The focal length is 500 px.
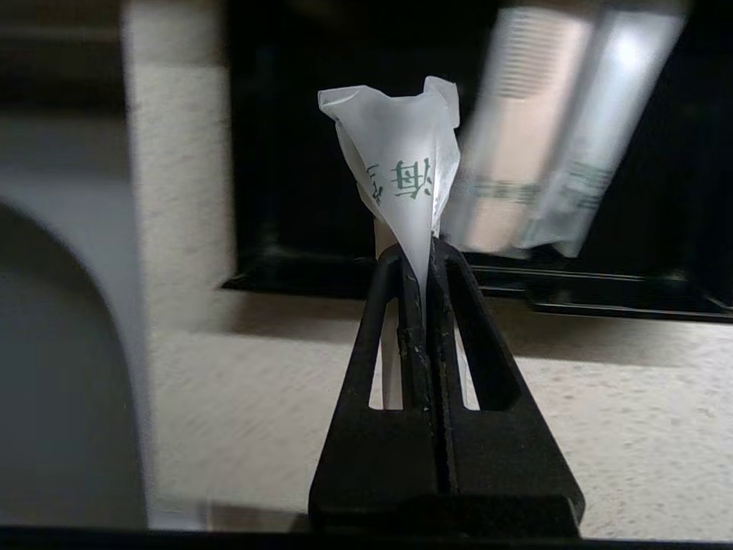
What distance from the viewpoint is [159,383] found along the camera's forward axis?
10.72 inches

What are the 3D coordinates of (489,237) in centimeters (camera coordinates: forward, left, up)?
(21.5, -5.4, 1.6)

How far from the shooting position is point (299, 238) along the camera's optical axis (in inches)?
9.51

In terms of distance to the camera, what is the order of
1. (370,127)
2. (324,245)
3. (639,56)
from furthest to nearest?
(324,245) > (639,56) > (370,127)

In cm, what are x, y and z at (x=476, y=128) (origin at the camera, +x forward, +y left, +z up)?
(20.3, -4.6, 6.0)

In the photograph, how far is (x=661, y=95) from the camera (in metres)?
0.20

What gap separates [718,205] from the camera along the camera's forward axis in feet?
0.67

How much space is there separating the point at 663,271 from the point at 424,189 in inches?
6.27

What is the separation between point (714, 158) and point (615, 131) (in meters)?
0.05

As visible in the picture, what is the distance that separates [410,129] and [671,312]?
0.458 ft

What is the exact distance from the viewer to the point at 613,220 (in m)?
0.22

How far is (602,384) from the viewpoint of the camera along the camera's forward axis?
9.80 inches

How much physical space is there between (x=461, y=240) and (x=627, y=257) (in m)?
0.08

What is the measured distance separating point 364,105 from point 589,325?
0.18 meters

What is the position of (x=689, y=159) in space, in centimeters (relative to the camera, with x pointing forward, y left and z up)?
(20.7, -13.8, 5.0)

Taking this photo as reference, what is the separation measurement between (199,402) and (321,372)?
0.07m

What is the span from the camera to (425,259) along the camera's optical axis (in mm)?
119

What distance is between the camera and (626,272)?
0.729ft

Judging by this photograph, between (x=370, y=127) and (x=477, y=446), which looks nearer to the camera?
(x=477, y=446)

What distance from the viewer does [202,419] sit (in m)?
0.28

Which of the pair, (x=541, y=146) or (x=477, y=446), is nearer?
(x=477, y=446)

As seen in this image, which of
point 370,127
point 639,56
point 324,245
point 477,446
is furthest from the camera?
point 324,245

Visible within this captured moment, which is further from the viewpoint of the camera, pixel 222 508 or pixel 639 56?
pixel 222 508
